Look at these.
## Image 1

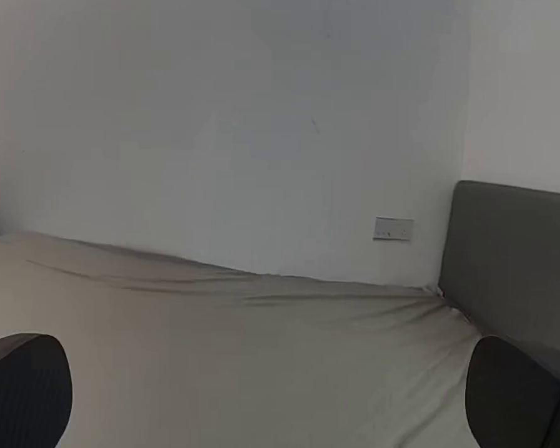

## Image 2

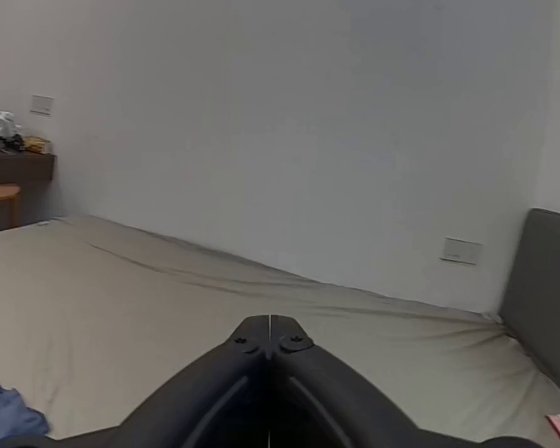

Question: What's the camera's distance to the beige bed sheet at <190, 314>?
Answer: 0.98 metres.

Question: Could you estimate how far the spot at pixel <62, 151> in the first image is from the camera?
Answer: 1.38 metres.

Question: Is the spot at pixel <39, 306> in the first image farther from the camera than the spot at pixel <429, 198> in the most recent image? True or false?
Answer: False.

